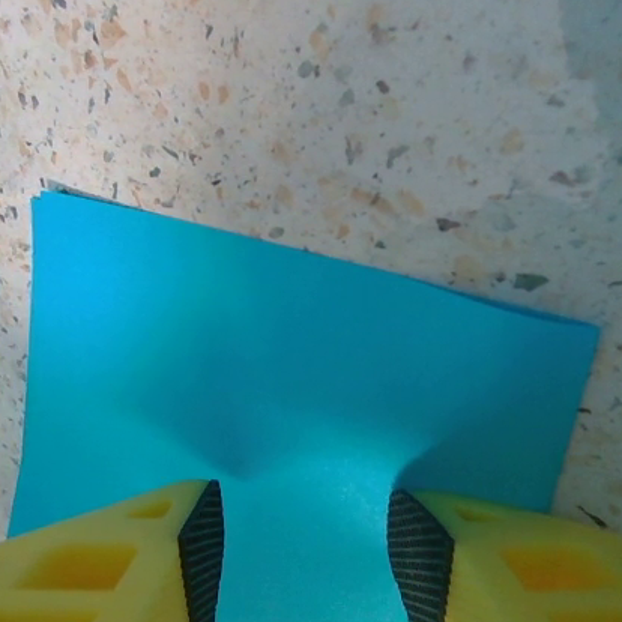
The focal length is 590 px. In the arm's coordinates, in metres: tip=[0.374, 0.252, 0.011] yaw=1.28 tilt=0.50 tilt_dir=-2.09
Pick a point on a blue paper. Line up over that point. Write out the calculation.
Blue paper: pixel (307, 380)
Spot straight below the gripper: (327, 494)
Offset right in the picture: about -0.003 m
Offset up in the picture: about 0.020 m
Picture right, in the arm's axes = (cos(yaw), sin(yaw)) = (cos(1.28), sin(1.28)) = (0.287, 0.958)
Picture up, in the arm's axes = (-sin(yaw), cos(yaw)) = (-0.958, 0.287)
Move = offset right * picture right + offset up * picture up = -0.003 * (0.287, 0.958) + 0.020 * (-0.958, 0.287) = (-0.020, 0.003) m
Target = tip + move = (0.374, 0.252) + (-0.020, 0.003) = (0.354, 0.255) m
Length of the move = sqrt((-0.020)^2 + 0.003^2) = 0.02022 m
Lined up to begin with (within 0.02 m)? 0.02022 >= 0.02, so no
